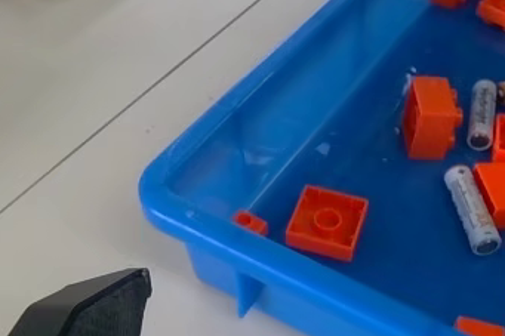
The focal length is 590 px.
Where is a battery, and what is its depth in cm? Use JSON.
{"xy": [483, 236], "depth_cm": 25.2}
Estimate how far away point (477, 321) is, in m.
0.223
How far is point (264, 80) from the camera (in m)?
0.244
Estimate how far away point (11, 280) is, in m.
0.245
